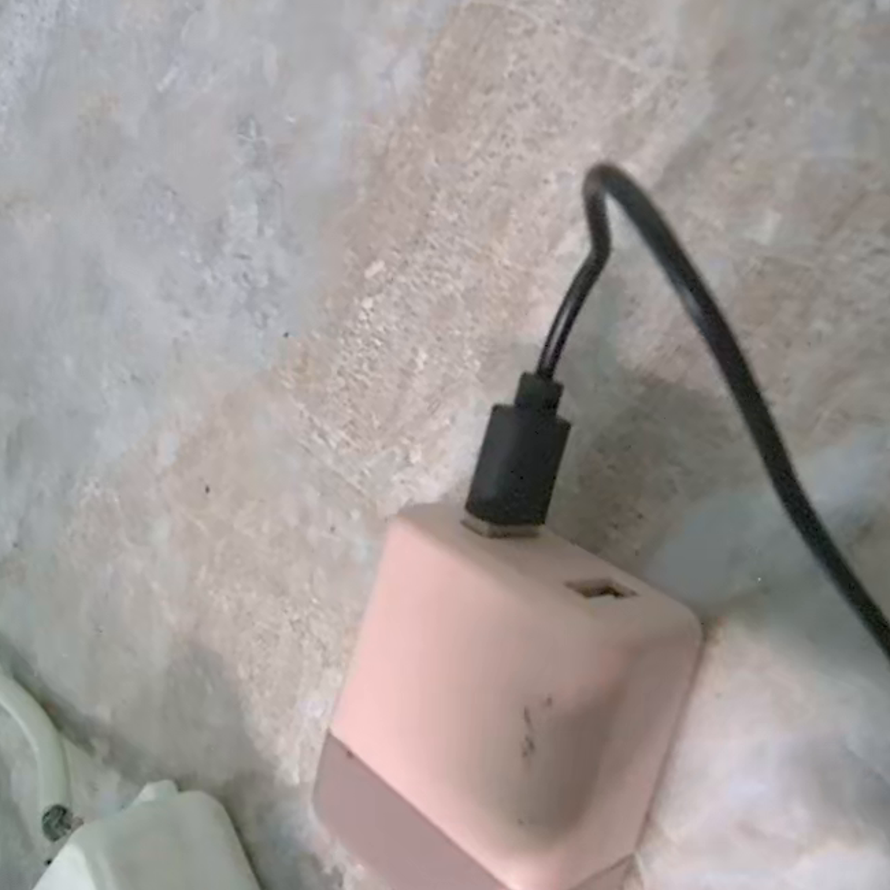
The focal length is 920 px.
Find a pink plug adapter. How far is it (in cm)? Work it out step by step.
Location: (525, 657)
Endpoints: (342, 696), (652, 792)
Size in pixels = √((652 - 342)² + (792 - 696)²) = 325 px
Real size ≈ 4.2 cm
Distance from the camera = focal length × real size / size in pixels = 920 × 4.2 / 325 = 11.9 cm
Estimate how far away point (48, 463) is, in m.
0.234
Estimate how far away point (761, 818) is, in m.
0.118
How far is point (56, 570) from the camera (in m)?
0.231
